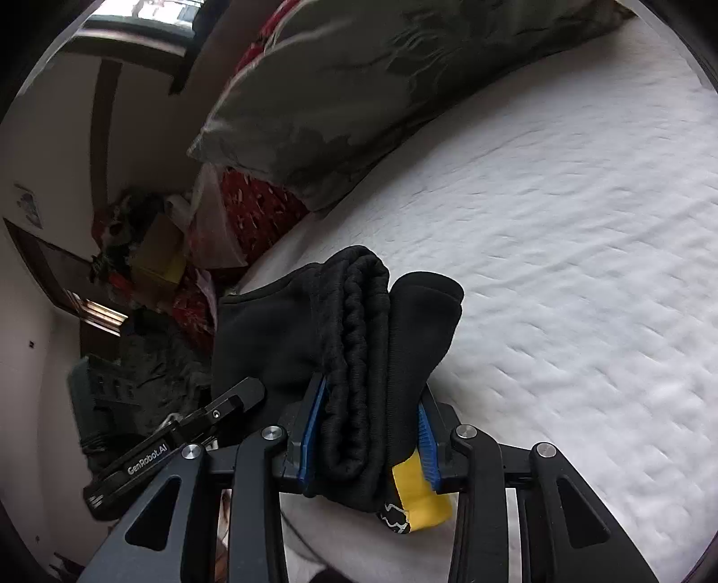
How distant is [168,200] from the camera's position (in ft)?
2.530

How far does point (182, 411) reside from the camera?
1.741 feet

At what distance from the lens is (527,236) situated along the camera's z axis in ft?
0.510

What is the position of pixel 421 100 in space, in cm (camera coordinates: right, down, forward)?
(7.1, -25.9, 27.0)

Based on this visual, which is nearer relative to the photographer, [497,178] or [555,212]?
[555,212]

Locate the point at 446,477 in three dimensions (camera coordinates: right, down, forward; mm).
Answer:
(22, 46, 62)

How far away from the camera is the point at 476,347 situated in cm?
16.3

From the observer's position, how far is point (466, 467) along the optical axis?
64 mm

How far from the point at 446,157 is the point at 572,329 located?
20.9 centimetres

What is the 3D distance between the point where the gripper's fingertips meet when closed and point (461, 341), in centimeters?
7.8

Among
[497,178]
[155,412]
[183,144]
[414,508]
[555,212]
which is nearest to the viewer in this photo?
[414,508]

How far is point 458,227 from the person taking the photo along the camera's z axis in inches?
8.02

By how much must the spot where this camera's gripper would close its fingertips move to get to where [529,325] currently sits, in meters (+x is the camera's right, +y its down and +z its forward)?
(0.095, -0.025, 0.012)

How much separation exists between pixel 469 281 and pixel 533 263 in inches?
1.90

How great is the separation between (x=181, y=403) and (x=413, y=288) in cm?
68.8

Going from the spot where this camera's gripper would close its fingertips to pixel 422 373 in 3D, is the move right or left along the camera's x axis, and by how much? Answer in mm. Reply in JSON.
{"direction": "right", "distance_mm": 22}

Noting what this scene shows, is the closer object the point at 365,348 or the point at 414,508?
the point at 414,508

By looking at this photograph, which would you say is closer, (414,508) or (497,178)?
(414,508)

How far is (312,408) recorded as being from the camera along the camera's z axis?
0.090m

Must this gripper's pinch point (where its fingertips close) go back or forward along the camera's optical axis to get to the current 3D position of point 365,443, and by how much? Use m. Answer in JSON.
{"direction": "back", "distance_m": 0.036}

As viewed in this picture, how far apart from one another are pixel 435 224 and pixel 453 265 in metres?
0.049

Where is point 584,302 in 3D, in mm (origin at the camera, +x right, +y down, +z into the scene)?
(122, -2, 117)

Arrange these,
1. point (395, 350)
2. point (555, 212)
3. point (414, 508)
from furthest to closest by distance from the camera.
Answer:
point (555, 212) > point (395, 350) > point (414, 508)

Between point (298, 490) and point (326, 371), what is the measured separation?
0.052 m

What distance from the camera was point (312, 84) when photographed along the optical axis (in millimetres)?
247

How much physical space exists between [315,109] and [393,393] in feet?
1.128

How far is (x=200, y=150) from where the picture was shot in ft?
1.088
